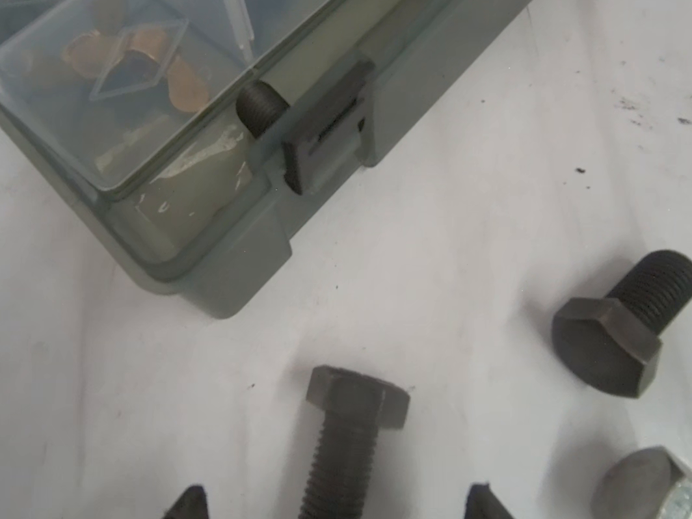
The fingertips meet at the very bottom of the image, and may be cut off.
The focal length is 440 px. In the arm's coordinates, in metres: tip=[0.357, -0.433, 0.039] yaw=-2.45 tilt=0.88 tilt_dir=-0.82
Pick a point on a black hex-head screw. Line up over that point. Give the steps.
Black hex-head screw: pixel (363, 402)
Where the gripper would land: (340, 508)
Error right in the picture ≈ 0.006 m
Error up in the picture ≈ 0.023 m
Picture right, in the arm's axes = (cos(yaw), sin(yaw)) = (cos(-2.45), sin(-2.45)) = (-0.770, -0.638)
Picture up, in the arm's axes = (-sin(yaw), cos(yaw)) = (0.638, -0.770)
Move = error right * picture right + error up * picture up = 0.006 * (-0.770, -0.638) + 0.023 * (0.638, -0.770) = (0.010, -0.022) m
Goal = tip + move = (0.357, -0.433) + (0.010, -0.022) = (0.367, -0.455) m
Distance to move = sqrt(0.010^2 + (-0.022)^2) = 0.024 m
Already lined up (within 0.02 m)? 0.024 >= 0.02, so no
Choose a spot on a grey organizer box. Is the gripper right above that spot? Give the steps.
Grey organizer box: pixel (106, 4)
Where the gripper would land: (340, 508)
Error right in the picture ≈ -0.057 m
Error up in the picture ≈ 0.110 m
Picture right, in the arm's axes = (cos(yaw), sin(yaw)) = (cos(-2.45), sin(-2.45)) = (-0.770, -0.638)
Picture up, in the arm's axes = (-sin(yaw), cos(yaw)) = (0.638, -0.770)
Move = error right * picture right + error up * picture up = -0.057 * (-0.770, -0.638) + 0.110 * (0.638, -0.770) = (0.114, -0.048) m
Goal = tip + move = (0.357, -0.433) + (0.114, -0.048) = (0.471, -0.481) m
Distance to move = sqrt(0.114^2 + (-0.048)^2) = 0.124 m
Lined up (within 0.02 m)? 0.124 >= 0.02, so no
